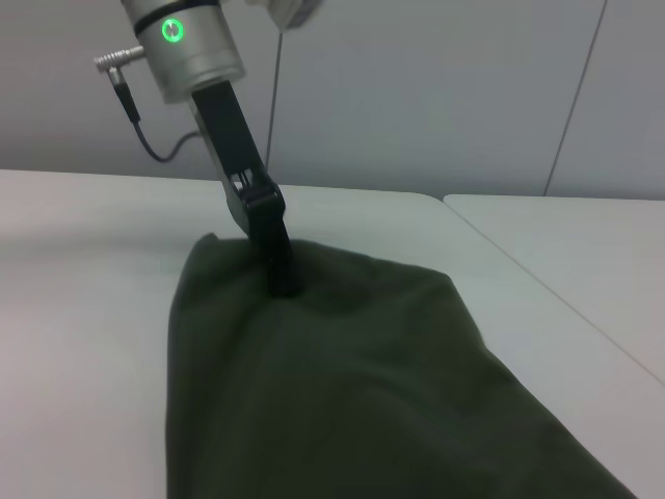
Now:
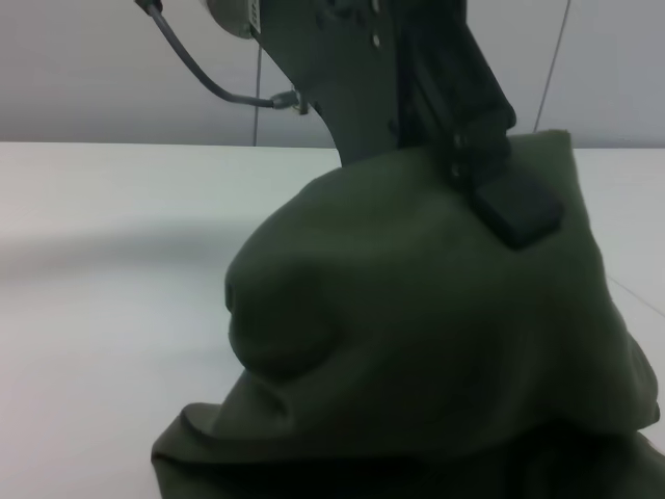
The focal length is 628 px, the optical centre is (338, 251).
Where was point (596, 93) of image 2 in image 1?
[615, 142]
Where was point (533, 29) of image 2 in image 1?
[552, 77]
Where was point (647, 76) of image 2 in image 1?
out of view
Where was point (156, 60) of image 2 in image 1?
hidden
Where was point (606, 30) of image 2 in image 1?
[627, 81]
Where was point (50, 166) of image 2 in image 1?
[55, 198]
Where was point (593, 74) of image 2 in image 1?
[612, 124]
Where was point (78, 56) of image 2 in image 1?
[92, 86]
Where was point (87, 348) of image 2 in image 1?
[69, 405]
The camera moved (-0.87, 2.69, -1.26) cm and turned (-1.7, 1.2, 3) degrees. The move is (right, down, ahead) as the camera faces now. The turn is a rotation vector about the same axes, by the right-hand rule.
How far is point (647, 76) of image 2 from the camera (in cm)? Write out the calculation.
Same point in image 1: out of view, so can't triangulate
Estimated depth ≈ 92.6 cm
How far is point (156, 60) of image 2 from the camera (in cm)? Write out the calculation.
Same point in image 1: hidden, so can't triangulate
Estimated depth ≈ 72.5 cm
